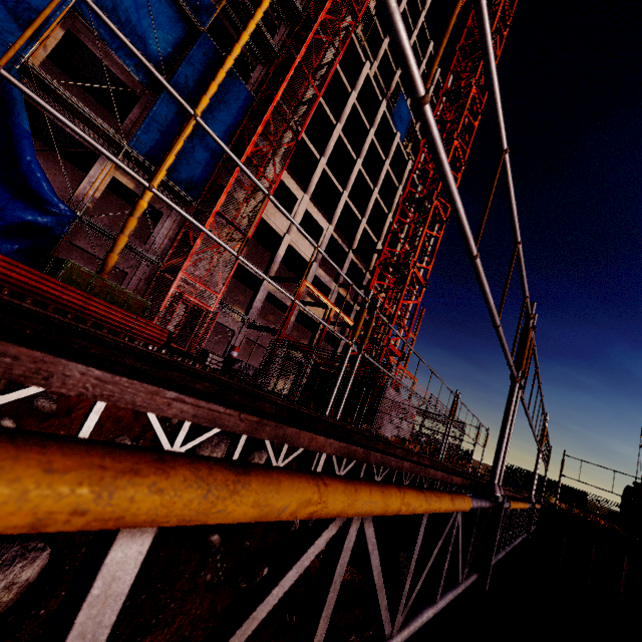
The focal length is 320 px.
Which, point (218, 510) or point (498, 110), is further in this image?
point (498, 110)

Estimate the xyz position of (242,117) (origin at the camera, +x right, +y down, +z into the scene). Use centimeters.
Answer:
(-476, -1229, 1942)

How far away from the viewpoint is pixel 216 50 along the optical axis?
58.0ft

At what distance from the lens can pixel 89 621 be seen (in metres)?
0.32

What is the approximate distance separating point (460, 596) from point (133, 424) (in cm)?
1042

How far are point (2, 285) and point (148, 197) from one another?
8.55 meters

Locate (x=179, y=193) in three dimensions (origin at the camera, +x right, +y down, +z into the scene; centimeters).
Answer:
(-784, -707, 1773)

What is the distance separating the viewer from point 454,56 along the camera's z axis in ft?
82.6

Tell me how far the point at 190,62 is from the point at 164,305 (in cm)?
1274

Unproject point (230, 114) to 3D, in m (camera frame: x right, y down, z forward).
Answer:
(-5.32, -12.07, 18.80)

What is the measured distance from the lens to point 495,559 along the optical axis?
2.55 meters

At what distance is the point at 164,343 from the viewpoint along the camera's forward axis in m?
11.7

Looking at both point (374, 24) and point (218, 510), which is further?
point (374, 24)

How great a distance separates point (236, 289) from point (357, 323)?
25643 mm

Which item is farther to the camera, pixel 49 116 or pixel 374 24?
pixel 374 24

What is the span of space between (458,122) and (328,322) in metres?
16.5

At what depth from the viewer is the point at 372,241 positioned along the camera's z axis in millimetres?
36531

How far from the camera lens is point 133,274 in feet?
58.0

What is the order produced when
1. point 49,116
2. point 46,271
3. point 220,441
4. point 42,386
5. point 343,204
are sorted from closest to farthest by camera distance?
point 42,386
point 220,441
point 46,271
point 49,116
point 343,204

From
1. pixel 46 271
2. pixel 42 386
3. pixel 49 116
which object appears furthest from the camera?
pixel 49 116

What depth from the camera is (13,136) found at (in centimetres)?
1191

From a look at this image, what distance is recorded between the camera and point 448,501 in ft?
4.03

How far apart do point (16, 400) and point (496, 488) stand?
1134 centimetres
